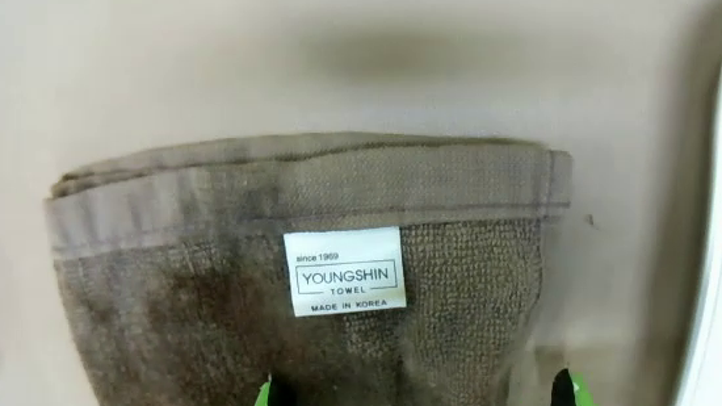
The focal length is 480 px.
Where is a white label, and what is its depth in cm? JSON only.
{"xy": [344, 271], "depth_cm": 12.6}
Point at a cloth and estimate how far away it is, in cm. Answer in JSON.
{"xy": [169, 247], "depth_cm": 12.7}
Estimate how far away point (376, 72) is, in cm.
12.9
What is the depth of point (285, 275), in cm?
12.8
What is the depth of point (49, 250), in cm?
14.0
